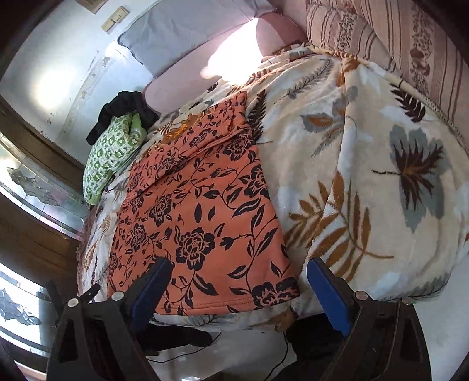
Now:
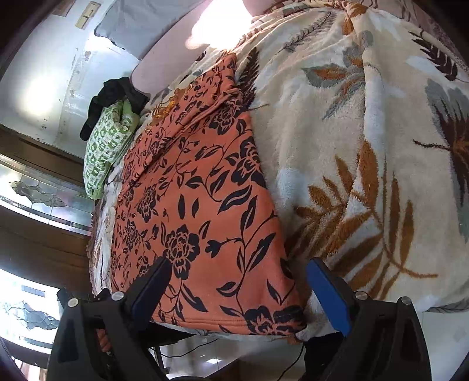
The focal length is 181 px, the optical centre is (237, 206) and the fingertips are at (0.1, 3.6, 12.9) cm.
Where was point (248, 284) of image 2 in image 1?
[256, 266]
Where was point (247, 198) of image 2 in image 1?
[257, 206]
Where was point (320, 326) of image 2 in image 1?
[309, 297]
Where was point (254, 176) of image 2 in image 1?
[262, 192]
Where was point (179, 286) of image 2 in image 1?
[191, 276]
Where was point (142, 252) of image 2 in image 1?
[152, 251]
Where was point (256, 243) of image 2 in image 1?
[263, 235]
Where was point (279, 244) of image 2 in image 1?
[280, 235]
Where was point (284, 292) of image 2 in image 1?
[284, 267]
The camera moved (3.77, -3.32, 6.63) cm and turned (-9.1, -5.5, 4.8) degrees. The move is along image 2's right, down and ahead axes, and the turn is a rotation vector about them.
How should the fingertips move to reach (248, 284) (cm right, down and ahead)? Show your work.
In image 1: (256, 266)
Lens distortion: small
Without the rotation = (256, 266) rotated by (9.1, 5.5, -4.8) degrees = (276, 234)
Disparity in y = 234 - 284 = -50 px
Pixels from centre = 234 - 206 = 28 px
Depth = (focal length * move down - pixels from centre * move ahead) / disparity = (181 * (-3.32) - 28 * 6.63) / (-50) = (-600.92 - 185.64) / (-50) = -786.56 / (-50) = 15.7 cm
Right of the camera ≈ 1.0 cm
Down from the camera ≈ 7.3 cm
From the fingertips = (right, down, depth) - fingertips = (1.0, 7.3, 15.7) - (0.1, 3.6, 12.9) = (0.9, 3.7, 2.8) cm
Between the fingers? no
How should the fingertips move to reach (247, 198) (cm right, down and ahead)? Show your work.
In image 1: (257, 206)
Lens distortion: small
Without the rotation = (257, 206) rotated by (9.1, 5.5, -4.8) degrees = (274, 174)
Disparity in x = 274 - 247 = 27 px
Pixels from centre = 274 - 237 = 37 px
Depth = (focal length * move right - pixels from centre * move ahead) / disparity = (181 * 3.77 - 37 * 6.63) / 27 = (682.37 - 245.31) / 27 = 437.06 / 27 = 16.2 cm
Right of the camera = (x - centre x) * depth / focal length = (247 - 237) * 16.2 / 181 = 0.9 cm
Down from the camera = (y - centre y) * depth / focal length = (198 - 206) * 16.2 / 181 = -0.7 cm
From the fingertips = (right, down, depth) - fingertips = (0.9, -0.7, 16.2) - (0.1, 3.6, 12.9) = (0.8, -4.3, 3.3) cm
Between the fingers? no
